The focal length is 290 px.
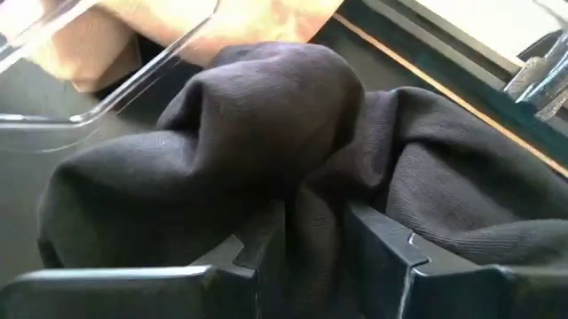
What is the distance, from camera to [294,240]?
96 millimetres

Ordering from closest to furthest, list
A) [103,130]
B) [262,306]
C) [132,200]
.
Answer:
[262,306] → [132,200] → [103,130]

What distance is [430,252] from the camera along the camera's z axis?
0.06m

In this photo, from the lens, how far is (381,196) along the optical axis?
0.10 m

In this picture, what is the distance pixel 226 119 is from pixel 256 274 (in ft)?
0.15

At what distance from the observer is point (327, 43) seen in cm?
17.1

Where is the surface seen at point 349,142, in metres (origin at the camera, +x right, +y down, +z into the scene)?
(0.023, -0.007, 0.108)

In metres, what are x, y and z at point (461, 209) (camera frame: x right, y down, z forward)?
(0.057, 0.016, 0.096)

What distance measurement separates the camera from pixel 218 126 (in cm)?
8.5

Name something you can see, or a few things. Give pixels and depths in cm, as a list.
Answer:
- dark towel [267, 143]: 9.0 cm

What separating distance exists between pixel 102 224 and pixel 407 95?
122 mm

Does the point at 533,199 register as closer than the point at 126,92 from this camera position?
Yes

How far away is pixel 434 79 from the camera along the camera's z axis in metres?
0.16

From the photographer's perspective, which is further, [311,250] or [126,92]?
[126,92]

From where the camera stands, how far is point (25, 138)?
158 millimetres

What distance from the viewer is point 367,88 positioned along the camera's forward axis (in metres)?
0.16

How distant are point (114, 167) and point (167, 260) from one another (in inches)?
1.42

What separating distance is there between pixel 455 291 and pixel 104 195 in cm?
9.7
